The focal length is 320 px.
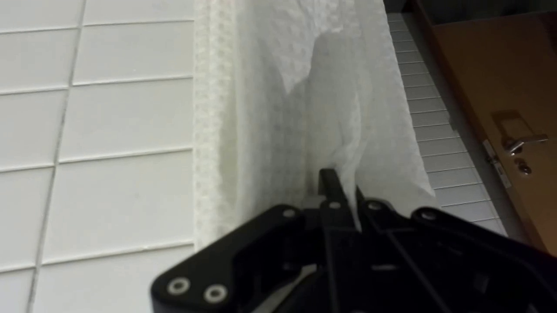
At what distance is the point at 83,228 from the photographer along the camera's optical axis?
0.766ft

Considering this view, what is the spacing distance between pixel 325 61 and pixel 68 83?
23.3cm

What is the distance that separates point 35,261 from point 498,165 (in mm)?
1512

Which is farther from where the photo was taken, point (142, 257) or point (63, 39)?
point (63, 39)

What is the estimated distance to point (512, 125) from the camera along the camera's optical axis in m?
1.360

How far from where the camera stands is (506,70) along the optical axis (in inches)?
59.81

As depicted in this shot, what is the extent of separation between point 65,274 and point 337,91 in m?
0.222

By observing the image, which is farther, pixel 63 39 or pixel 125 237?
pixel 63 39

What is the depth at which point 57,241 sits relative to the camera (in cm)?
23.0

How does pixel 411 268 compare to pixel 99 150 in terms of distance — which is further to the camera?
pixel 99 150

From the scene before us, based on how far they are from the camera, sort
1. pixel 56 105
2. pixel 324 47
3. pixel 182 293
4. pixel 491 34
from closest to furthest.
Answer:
1. pixel 182 293
2. pixel 324 47
3. pixel 56 105
4. pixel 491 34

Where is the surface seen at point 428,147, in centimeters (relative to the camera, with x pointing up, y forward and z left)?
(4.3, 144.9, -67.8)

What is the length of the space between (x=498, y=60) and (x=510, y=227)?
2.669ft

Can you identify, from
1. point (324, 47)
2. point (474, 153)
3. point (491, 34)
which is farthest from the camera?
point (491, 34)

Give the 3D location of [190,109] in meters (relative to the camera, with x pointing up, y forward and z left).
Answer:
(0.041, 0.277, 0.077)

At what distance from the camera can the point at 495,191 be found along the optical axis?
4.364 feet

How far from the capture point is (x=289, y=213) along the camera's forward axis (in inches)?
4.62

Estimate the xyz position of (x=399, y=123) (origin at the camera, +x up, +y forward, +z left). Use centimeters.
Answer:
(2.0, 19.5, -7.4)

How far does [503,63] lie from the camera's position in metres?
1.543

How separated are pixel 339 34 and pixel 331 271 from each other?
0.179 m

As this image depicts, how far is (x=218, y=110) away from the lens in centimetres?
20.9

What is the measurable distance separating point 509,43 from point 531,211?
91.2cm

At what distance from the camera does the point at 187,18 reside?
1.063 ft
